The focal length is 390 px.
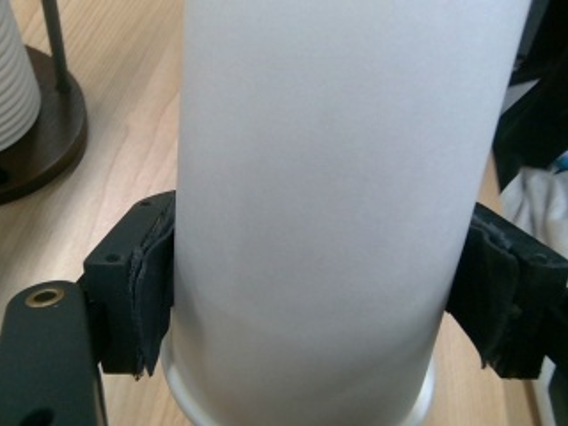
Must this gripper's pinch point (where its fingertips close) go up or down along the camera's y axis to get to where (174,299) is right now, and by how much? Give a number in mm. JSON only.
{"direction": "down", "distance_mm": 18}

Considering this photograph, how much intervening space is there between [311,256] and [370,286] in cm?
1.2

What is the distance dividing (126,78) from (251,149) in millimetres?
215

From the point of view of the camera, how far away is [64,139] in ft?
0.638

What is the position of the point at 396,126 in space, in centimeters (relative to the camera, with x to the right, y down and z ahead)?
(1.6, -1.3, 5.7)

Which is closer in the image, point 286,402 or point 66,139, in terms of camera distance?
point 286,402

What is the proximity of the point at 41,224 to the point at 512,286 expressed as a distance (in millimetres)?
193

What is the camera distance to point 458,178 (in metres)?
0.066

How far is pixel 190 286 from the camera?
79 mm

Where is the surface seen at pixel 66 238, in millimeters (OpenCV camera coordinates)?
(-105, 12, 181)

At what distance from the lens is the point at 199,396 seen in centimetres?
8.7

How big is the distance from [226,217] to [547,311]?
61 mm

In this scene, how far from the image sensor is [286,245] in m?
0.065

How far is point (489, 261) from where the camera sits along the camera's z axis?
0.258 ft

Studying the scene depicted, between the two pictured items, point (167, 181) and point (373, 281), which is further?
point (167, 181)

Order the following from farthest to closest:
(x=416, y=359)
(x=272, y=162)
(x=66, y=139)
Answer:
(x=66, y=139), (x=416, y=359), (x=272, y=162)

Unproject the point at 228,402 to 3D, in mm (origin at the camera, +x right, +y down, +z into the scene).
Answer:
(-12, 41, 82)

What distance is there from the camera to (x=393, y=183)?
6.1 centimetres

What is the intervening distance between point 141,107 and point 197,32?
0.189 metres

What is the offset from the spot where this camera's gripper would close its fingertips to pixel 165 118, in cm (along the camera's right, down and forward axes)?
(-7.7, -6.0, 12.1)

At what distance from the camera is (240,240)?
0.067 meters

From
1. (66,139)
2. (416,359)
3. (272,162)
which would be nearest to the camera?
(272,162)

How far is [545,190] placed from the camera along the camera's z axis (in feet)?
0.969

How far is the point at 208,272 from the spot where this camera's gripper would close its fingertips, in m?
0.044

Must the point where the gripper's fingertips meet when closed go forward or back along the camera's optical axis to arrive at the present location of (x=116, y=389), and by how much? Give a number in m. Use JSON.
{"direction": "forward", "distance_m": 0.045}

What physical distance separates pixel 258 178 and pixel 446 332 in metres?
0.196

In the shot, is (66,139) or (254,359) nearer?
(254,359)
